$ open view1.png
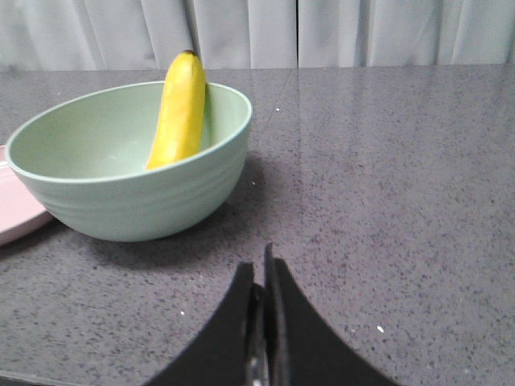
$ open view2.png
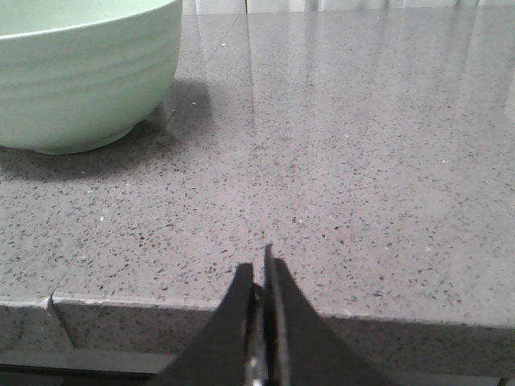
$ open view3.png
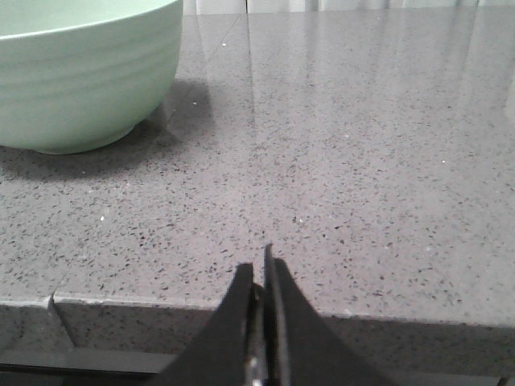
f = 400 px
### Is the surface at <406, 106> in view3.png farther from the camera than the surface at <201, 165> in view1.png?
Yep.

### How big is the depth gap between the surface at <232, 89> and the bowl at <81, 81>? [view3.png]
About 16.5cm.

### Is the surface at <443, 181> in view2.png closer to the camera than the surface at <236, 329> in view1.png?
Nope.

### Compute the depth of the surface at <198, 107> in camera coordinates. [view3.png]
About 36.3cm.

